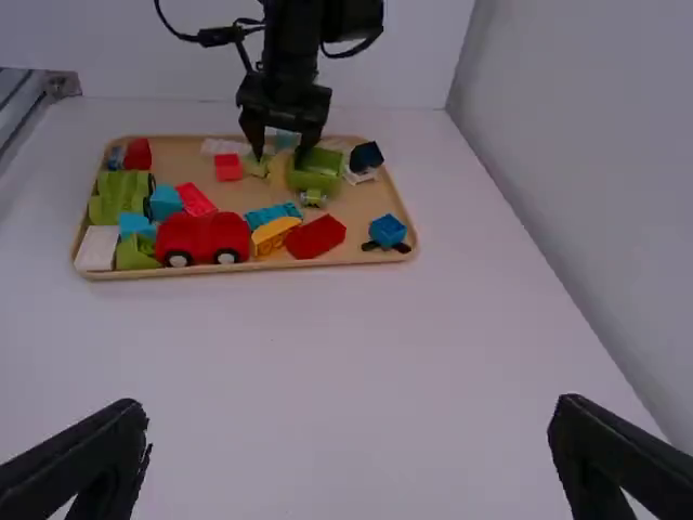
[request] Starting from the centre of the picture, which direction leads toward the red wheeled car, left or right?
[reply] Left.
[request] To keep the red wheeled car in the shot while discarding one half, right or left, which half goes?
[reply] Right.
